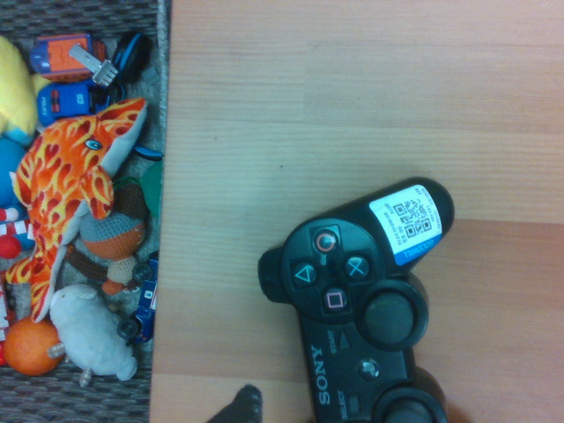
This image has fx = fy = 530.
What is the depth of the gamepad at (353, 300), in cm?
21.7
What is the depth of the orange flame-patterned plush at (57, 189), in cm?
64.9
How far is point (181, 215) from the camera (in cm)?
26.6
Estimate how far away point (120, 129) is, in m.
0.635
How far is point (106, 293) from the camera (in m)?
0.704
